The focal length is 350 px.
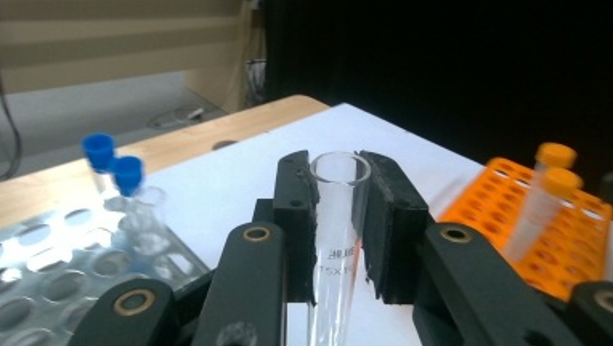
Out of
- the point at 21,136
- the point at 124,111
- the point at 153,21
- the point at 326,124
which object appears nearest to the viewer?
the point at 326,124

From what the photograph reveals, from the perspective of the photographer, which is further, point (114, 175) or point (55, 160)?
point (55, 160)

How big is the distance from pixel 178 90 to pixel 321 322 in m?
2.381

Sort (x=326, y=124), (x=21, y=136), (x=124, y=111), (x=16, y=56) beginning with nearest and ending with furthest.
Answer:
1. (x=326, y=124)
2. (x=16, y=56)
3. (x=21, y=136)
4. (x=124, y=111)

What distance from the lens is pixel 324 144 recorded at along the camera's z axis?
1.618ft

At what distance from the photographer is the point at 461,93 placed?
3.576 feet

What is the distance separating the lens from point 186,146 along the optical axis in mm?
473

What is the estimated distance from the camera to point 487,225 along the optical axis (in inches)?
12.57

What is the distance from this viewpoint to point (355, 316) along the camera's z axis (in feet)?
0.892

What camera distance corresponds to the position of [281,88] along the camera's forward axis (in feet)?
4.960

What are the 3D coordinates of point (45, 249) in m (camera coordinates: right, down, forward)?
(-0.146, 0.043, 0.189)

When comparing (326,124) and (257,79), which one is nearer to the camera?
(326,124)

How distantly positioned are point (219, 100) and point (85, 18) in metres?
0.859

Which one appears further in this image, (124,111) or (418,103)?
(124,111)

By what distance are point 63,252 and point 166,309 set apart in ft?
0.569

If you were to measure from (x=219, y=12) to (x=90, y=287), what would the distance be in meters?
1.700

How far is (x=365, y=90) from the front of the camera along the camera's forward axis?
1.346 metres

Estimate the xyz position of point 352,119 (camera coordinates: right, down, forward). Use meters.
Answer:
(0.075, -0.088, 0.577)

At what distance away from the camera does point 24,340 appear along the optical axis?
0.488ft

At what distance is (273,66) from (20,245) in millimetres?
1364

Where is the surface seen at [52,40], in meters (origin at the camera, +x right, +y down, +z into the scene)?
(-0.912, -0.475, 1.219)

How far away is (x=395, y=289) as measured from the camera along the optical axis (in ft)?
0.282

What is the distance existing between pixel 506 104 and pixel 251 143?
858 millimetres
